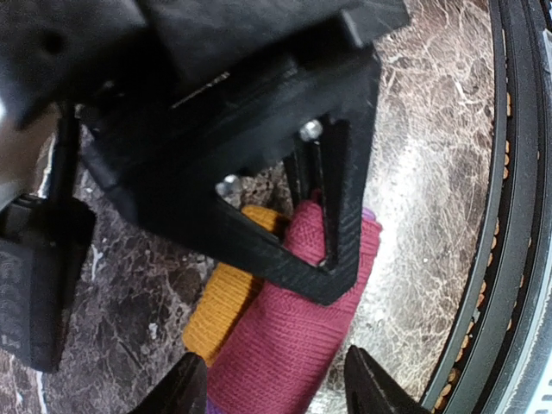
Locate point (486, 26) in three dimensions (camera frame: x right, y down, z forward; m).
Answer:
(0.158, -0.132, 0.145)

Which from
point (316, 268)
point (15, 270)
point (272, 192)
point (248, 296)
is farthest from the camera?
point (272, 192)

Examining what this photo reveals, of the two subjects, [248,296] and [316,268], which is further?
[248,296]

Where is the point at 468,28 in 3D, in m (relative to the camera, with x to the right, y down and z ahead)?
(0.137, -0.123, 0.145)

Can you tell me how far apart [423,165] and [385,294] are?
6.5 cm

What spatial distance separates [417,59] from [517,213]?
10.5 centimetres

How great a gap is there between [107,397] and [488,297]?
209 mm

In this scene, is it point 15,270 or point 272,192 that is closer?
point 15,270

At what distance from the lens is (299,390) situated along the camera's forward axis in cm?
9.2

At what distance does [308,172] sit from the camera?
0.094 m

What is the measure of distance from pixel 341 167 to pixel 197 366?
71mm

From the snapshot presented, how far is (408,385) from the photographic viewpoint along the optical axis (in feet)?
0.383

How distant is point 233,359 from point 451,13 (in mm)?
240

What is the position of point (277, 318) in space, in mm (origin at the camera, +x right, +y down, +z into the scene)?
(3, 36, 93)

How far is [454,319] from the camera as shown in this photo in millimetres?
120

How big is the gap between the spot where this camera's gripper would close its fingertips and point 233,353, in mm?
17

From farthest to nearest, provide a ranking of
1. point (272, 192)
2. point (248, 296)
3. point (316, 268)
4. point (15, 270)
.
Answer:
point (272, 192), point (248, 296), point (316, 268), point (15, 270)

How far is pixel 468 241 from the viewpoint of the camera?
0.412ft

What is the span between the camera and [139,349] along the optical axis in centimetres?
12.4

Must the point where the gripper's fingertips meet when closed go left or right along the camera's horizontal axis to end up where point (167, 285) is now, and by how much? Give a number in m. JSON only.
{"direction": "left", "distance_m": 0.049}

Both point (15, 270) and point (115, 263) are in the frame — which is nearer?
point (15, 270)

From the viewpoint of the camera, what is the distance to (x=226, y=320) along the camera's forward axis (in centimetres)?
11.1

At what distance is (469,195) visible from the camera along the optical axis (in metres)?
0.129

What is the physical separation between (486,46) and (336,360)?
0.708 ft

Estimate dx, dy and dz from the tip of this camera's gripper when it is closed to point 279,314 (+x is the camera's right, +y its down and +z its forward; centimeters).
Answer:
(0.1, -1.7, 0.3)

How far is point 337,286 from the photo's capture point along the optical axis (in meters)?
0.094

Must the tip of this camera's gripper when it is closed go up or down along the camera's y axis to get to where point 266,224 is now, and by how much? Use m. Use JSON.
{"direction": "up", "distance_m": 0.045}
